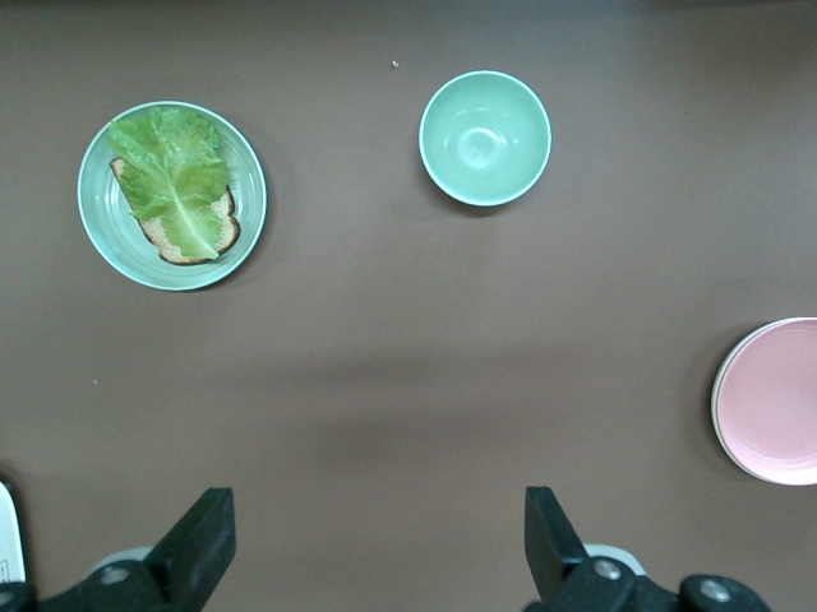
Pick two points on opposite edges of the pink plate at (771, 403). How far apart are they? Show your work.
Real size ≈ 18.3 cm
Opposite edges: (763, 325), (763, 480)
Size in the image = 480 - 325 = 155 px
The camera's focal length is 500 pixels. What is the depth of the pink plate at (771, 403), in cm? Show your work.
Depth = focal length × real size / size in the image = 500 × 18.3 / 155 = 59.0 cm
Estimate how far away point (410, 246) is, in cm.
56.4
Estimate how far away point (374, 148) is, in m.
0.554
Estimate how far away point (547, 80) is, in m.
0.552
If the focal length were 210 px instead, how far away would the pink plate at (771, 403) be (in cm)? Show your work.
Depth = focal length × real size / size in the image = 210 × 18.3 / 155 = 24.8 cm
